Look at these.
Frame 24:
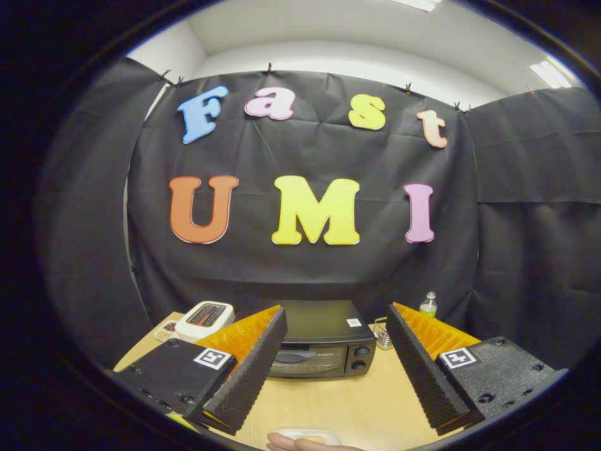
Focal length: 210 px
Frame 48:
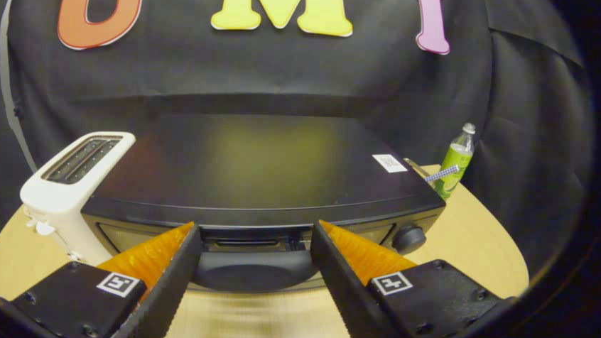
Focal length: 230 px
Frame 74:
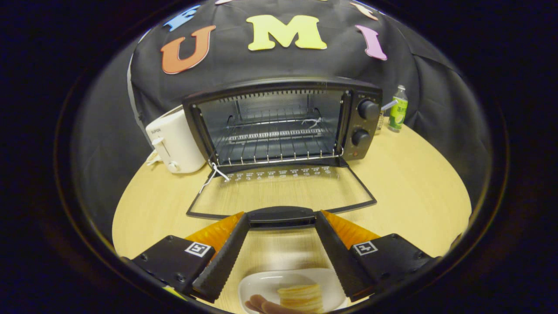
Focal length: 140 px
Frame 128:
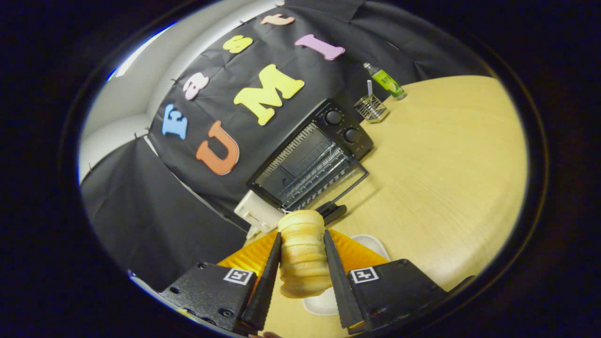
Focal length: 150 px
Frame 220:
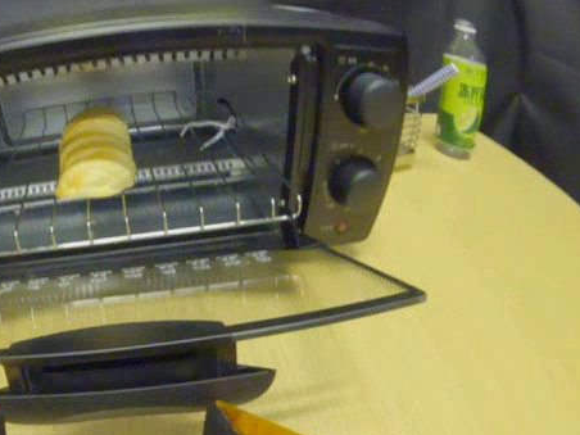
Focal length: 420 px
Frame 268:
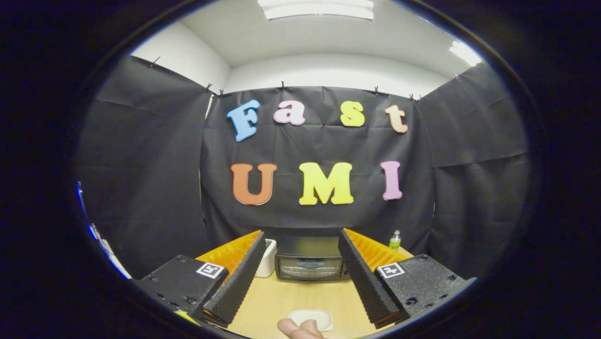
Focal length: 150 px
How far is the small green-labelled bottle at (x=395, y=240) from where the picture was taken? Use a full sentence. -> In camera coordinates, the small green-labelled bottle at (x=395, y=240) has a depth of 0.600 m.
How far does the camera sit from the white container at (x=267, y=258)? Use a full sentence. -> From the lens, the white container at (x=267, y=258) is about 0.526 m away.
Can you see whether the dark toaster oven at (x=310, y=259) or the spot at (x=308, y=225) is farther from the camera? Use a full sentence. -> Seen from the camera, of the dark toaster oven at (x=310, y=259) and the spot at (x=308, y=225) the further one is the spot at (x=308, y=225).
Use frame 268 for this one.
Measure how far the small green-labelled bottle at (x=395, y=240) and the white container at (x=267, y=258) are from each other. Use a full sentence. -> The estimated distance from the white container at (x=267, y=258) to the small green-labelled bottle at (x=395, y=240) is 0.623 m.
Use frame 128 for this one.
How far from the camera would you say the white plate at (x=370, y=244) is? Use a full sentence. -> Seen from the camera, the white plate at (x=370, y=244) lies at a depth of 0.174 m.
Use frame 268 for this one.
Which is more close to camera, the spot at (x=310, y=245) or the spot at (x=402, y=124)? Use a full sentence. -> Weighing the spot at (x=310, y=245) against the spot at (x=402, y=124) for camera distance, the nearer is the spot at (x=310, y=245).
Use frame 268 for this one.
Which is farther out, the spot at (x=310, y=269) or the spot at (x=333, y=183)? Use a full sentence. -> Of the spot at (x=310, y=269) and the spot at (x=333, y=183), the more remote from the camera is the spot at (x=333, y=183).
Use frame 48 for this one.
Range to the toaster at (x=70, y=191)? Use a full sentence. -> Relative to the camera, the toaster at (x=70, y=191) sits at a depth of 0.157 m.
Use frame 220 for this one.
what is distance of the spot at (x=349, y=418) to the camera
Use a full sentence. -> The range from the camera to the spot at (x=349, y=418) is 0.212 m.
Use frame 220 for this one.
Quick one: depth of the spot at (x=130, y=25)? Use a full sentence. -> The distance between the camera and the spot at (x=130, y=25) comes out to 0.178 m.
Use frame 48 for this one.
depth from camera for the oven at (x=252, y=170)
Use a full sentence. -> The estimated depth of the oven at (x=252, y=170) from the camera is 0.203 m.
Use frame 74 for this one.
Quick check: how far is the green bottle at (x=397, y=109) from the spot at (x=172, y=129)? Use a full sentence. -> From the green bottle at (x=397, y=109) to the spot at (x=172, y=129) it is 0.652 m.
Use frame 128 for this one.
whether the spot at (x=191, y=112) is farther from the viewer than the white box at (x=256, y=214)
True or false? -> true
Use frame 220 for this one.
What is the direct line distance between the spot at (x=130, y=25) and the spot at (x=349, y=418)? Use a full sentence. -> As the crow flies, the spot at (x=130, y=25) to the spot at (x=349, y=418) is 0.260 m.
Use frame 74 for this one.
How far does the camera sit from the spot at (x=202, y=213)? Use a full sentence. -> The spot at (x=202, y=213) lies at roughly 0.216 m from the camera.
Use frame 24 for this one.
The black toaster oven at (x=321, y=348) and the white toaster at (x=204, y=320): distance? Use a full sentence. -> Going straight from the black toaster oven at (x=321, y=348) to the white toaster at (x=204, y=320) covers 0.328 m.
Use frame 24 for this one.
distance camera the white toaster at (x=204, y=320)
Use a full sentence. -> The camera depth at the white toaster at (x=204, y=320) is 0.467 m.
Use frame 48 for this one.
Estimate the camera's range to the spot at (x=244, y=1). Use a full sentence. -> In camera coordinates, the spot at (x=244, y=1) has a depth of 0.380 m.
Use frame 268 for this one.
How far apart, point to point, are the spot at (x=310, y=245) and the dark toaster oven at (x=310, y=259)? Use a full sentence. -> As the crow flies, the spot at (x=310, y=245) to the dark toaster oven at (x=310, y=259) is 0.118 m.
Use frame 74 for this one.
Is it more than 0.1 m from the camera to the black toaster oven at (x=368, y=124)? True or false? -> true
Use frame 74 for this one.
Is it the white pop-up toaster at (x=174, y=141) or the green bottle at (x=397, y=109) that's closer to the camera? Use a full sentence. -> For the white pop-up toaster at (x=174, y=141) versus the green bottle at (x=397, y=109), closer to the camera is the white pop-up toaster.
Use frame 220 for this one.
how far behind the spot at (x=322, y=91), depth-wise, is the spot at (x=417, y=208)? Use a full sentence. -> Measured from the camera, the spot at (x=417, y=208) sits behind the spot at (x=322, y=91) by 0.191 m.
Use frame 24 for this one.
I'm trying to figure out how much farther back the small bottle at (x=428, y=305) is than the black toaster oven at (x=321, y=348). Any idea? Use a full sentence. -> Along the depth axis, the small bottle at (x=428, y=305) lies beyond the black toaster oven at (x=321, y=348) by 0.167 m.
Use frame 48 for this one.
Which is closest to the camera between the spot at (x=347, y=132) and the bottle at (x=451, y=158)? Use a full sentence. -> Comparing the spot at (x=347, y=132) and the bottle at (x=451, y=158), the smaller distance from the camera belongs to the spot at (x=347, y=132).
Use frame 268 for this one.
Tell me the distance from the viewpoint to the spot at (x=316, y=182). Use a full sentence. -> The spot at (x=316, y=182) is at a depth of 0.995 m.
